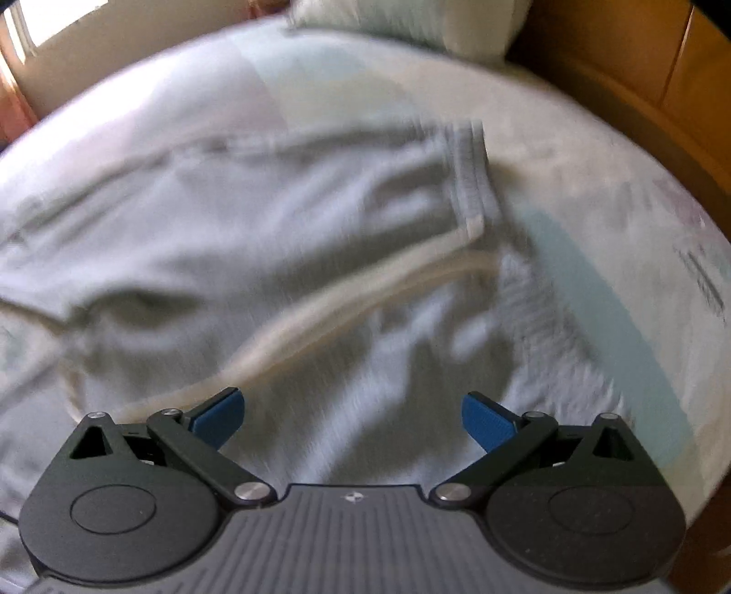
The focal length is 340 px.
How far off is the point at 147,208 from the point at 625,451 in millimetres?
393

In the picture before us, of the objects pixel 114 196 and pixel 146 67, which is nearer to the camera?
pixel 114 196

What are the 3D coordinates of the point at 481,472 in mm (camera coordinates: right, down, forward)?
(25, 33, 63)

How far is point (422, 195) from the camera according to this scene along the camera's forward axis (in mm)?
263

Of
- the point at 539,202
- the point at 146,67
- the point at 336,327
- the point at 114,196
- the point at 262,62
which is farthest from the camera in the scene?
the point at 146,67

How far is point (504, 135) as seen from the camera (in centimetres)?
31.8

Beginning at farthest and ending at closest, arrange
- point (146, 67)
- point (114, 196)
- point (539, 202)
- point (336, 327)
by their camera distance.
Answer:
point (146, 67)
point (114, 196)
point (539, 202)
point (336, 327)

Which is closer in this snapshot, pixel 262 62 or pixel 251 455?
pixel 251 455

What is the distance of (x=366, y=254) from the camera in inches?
8.96

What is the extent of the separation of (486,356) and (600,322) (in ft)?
0.321

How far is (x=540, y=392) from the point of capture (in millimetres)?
178

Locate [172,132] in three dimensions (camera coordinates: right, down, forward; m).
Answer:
(-0.263, -0.252, 0.367)

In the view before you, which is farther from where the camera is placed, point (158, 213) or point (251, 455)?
point (158, 213)

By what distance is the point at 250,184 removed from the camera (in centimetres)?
28.6

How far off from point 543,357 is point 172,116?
1.862 ft

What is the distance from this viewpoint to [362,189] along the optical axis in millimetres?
270

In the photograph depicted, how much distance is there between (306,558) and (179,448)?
1.76 inches

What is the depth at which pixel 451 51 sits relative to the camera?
48.2 cm

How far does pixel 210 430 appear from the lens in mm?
98

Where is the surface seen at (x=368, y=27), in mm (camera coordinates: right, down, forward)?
(13, -620, 539)

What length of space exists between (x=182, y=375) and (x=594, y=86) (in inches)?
26.89

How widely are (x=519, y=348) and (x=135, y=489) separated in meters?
0.201

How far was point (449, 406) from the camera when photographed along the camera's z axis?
0.177 m
